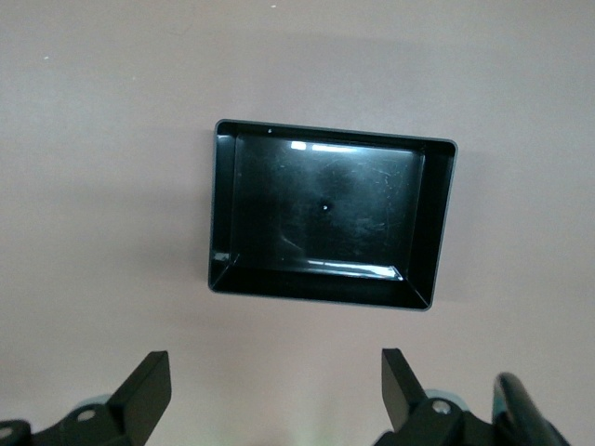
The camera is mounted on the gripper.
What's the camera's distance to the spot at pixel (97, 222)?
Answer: That's 600 millimetres.
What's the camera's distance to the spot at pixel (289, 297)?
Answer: That's 526 millimetres.
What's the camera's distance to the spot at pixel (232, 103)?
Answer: That's 561 millimetres.
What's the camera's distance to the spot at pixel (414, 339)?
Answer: That's 635 millimetres.
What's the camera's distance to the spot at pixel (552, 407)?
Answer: That's 654 millimetres.
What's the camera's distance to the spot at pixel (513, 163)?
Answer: That's 572 millimetres.
